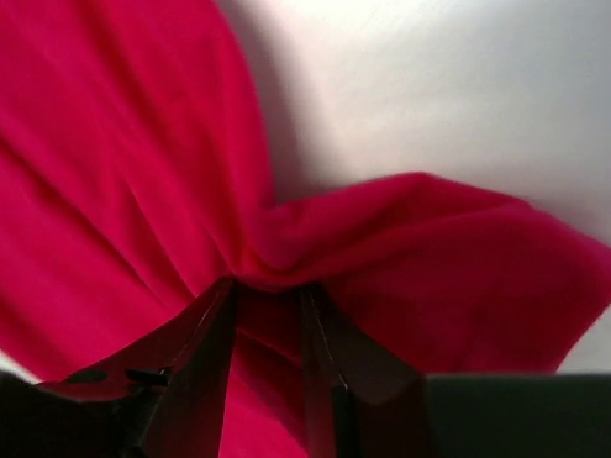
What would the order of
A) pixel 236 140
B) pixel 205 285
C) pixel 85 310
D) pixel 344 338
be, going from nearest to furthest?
pixel 344 338, pixel 236 140, pixel 205 285, pixel 85 310

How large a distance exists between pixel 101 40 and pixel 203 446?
4.18 inches

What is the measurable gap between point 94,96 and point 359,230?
0.279 feet

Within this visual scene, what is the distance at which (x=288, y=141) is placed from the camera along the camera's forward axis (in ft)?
0.422

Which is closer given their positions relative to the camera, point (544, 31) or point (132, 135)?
point (544, 31)

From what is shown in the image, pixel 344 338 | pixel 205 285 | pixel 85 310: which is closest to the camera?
pixel 344 338

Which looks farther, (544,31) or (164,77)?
(164,77)

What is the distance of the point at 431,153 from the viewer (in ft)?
0.384

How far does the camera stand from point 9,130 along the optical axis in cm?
15.1

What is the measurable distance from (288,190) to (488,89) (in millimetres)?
56

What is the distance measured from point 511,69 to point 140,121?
0.094 m

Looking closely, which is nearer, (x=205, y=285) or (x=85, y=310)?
(x=205, y=285)

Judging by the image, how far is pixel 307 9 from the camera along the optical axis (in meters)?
0.112

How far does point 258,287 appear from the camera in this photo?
0.138 m

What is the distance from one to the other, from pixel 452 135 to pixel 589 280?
45 millimetres

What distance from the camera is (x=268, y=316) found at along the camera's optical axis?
0.144 metres

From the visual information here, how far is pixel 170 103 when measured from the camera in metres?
0.130

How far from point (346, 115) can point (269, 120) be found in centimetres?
2.1

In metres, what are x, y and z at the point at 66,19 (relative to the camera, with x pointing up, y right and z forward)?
(0.057, -0.065, 0.129)

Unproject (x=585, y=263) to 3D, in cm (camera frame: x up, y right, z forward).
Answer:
(-0.8, 6.2, 10.9)

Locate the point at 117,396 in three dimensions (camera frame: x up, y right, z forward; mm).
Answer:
(-20, -23, 57)

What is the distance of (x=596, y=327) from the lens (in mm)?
122

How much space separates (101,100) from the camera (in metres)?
0.136
